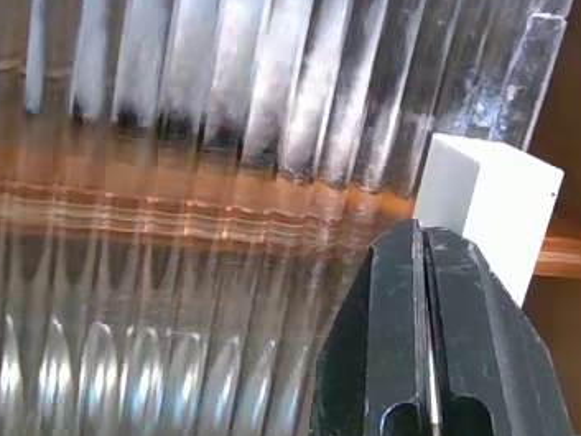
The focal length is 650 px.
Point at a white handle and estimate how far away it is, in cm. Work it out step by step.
Location: (492, 208)
Endpoints: (418, 192), (544, 234)
Size in pixels = sqrt((544 - 418)^2 + (234 - 192)^2) = 133 px
Actual size ≈ 2.4 cm
Depth = focal length * actual size / size in pixels = 650 * 2.4 / 133 = 11.7 cm
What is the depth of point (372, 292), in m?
0.09
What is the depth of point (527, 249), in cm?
11.5
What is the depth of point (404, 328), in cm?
7.9
